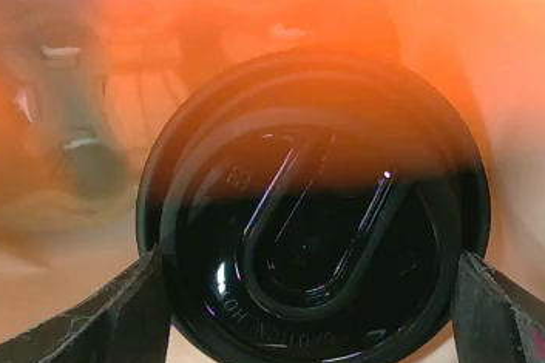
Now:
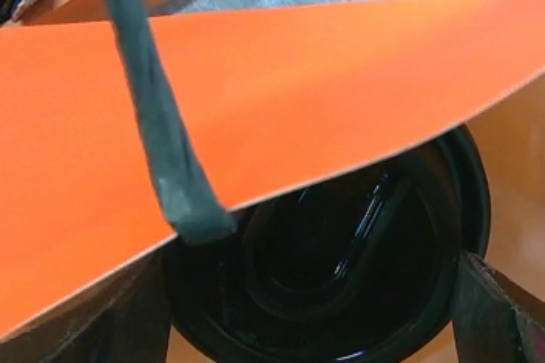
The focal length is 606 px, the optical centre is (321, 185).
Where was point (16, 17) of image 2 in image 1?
out of view
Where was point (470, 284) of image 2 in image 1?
on the gripper
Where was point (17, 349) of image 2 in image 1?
on the gripper
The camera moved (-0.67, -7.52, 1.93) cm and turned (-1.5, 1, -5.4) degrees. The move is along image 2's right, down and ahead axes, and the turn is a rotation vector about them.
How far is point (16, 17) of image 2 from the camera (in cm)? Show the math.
Same point in image 1: out of view, so can't triangulate
Estimated depth ≈ 26.8 cm
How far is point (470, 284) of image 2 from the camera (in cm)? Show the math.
Same point in image 1: it moves with the camera, so can't triangulate
Estimated depth ≈ 13.0 cm
